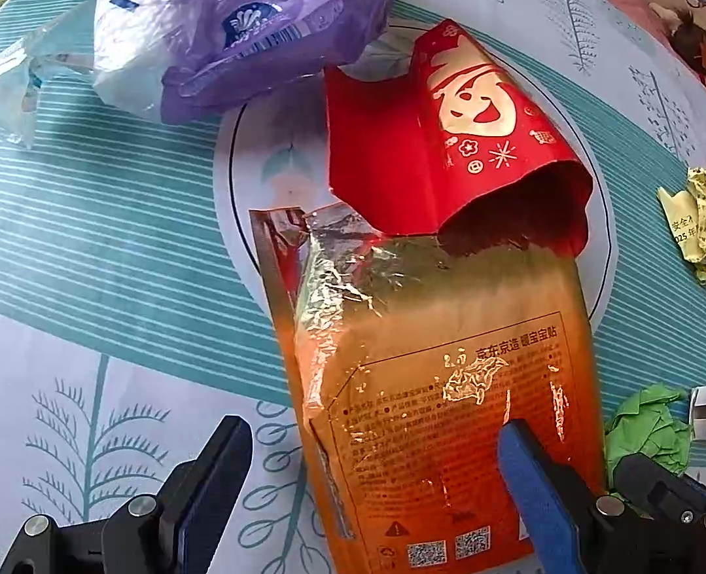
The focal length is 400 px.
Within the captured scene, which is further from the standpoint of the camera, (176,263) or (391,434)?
(176,263)

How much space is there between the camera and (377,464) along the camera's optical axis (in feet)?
0.391

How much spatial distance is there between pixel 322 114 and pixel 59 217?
12.9 centimetres

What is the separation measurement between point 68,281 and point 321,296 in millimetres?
108

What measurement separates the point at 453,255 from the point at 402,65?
126 millimetres

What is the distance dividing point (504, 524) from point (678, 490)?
67 millimetres

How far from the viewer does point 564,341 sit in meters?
0.131

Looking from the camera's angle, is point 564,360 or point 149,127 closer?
point 564,360

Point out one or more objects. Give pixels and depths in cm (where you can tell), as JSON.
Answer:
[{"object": "clear wrapper", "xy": [22, 76]}, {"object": "patterned tablecloth", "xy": [63, 279], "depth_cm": 13.7}, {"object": "orange-gold foil pouch", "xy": [441, 397], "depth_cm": 12.3}, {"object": "red paper bag", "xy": [447, 149]}]

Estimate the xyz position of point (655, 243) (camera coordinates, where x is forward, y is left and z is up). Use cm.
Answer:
(20.8, -19.5, 3.3)

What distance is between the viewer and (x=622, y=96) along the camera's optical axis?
0.242m

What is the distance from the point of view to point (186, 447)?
13.2cm

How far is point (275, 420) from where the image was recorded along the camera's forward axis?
0.141m

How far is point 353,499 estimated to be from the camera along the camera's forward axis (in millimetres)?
119

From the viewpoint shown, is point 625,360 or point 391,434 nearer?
point 391,434

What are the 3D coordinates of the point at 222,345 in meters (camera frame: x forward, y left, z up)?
(0.144, 0.049, -0.021)

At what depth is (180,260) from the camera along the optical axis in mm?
148

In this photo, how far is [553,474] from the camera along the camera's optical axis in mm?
82
